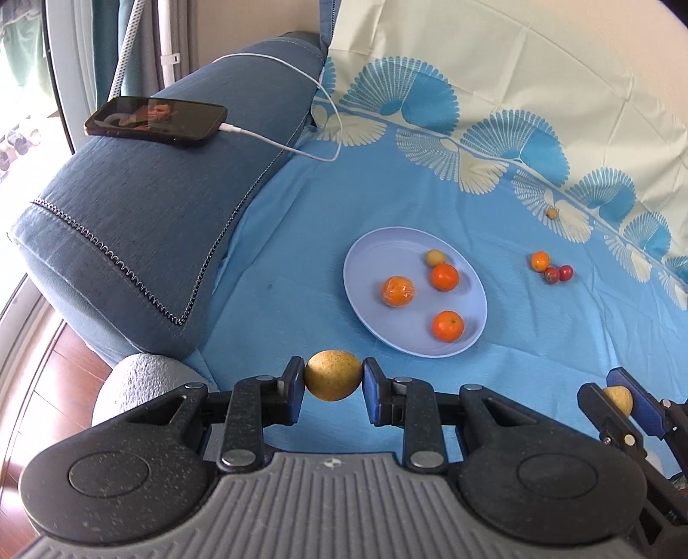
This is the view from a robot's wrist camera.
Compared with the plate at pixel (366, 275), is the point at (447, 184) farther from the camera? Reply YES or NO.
YES
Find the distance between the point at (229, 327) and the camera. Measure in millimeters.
Looks like 331 mm.
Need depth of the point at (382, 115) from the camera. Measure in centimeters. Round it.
It's about 63 cm away.
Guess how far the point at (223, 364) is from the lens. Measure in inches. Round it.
About 12 in from the camera.
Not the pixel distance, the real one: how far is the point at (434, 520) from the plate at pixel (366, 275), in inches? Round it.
My estimate is 14 in.
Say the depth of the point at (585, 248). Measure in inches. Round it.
Somewhere near 22 in.
